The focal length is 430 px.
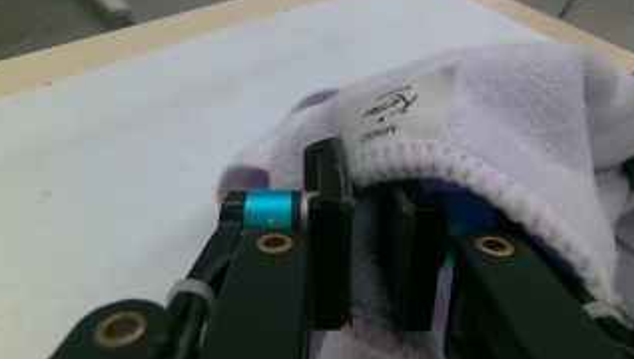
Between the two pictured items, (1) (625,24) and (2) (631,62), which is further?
(1) (625,24)

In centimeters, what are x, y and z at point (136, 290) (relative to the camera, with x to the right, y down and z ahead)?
(-7.8, 4.7, 18.8)

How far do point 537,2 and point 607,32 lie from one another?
351 mm

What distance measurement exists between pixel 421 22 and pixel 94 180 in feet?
1.026

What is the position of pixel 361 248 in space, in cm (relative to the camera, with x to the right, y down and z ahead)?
(0.9, 1.4, 9.0)

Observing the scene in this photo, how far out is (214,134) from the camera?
259 millimetres

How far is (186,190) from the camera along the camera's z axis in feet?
0.750

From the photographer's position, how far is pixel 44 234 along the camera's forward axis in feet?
0.656

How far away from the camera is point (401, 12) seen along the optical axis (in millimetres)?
409

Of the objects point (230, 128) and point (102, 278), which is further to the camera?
point (230, 128)

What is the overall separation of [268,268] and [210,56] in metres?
0.281

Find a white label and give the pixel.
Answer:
[395, 110]

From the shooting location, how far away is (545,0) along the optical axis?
2.135 meters

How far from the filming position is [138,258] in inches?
7.81

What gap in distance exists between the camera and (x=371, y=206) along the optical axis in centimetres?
9.0

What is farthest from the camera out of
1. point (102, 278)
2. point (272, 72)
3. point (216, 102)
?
point (272, 72)

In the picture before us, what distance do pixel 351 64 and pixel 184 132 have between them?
0.143 meters

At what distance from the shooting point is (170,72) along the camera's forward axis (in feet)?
0.971
